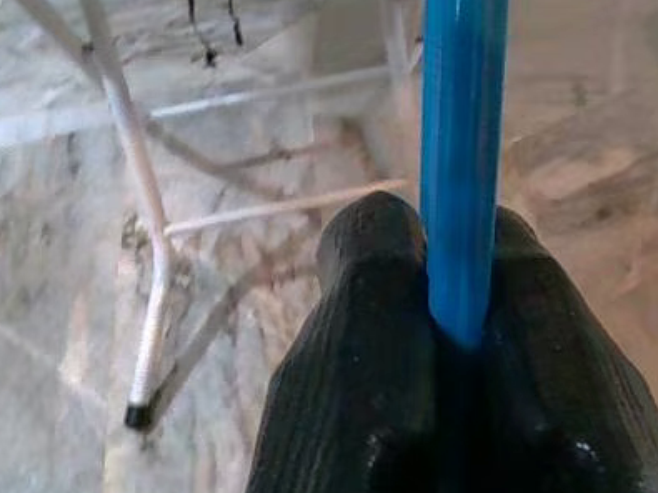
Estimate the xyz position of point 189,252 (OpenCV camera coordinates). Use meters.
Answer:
(-0.208, 0.008, 1.034)

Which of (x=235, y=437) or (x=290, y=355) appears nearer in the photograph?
(x=290, y=355)

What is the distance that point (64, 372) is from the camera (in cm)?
95.2

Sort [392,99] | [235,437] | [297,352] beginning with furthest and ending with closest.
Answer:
[392,99] → [235,437] → [297,352]

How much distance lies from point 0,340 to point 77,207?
235mm

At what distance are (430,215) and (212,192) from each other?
41.06 inches

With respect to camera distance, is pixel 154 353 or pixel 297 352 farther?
pixel 154 353

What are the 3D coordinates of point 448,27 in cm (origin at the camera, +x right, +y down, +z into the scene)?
(1.1, -2.1, 6.3)

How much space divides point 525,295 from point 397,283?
0.013 meters

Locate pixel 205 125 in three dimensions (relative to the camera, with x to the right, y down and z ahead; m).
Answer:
(-0.210, -0.208, 1.175)

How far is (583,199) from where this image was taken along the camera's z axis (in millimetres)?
1005

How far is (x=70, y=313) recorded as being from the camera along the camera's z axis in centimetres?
100.2

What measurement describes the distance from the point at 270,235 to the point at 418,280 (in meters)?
0.965

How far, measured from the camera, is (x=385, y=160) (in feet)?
3.543

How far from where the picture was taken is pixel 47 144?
1.200 m

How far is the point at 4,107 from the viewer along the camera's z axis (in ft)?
4.156

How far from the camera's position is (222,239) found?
1040 mm

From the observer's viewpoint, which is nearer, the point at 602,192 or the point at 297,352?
the point at 297,352

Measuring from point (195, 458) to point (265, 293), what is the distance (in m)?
0.237

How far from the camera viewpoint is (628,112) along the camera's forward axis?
1091 millimetres

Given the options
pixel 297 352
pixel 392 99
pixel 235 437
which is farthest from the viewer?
pixel 392 99

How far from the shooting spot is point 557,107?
3.645 ft

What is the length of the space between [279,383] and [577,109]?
1.149 meters
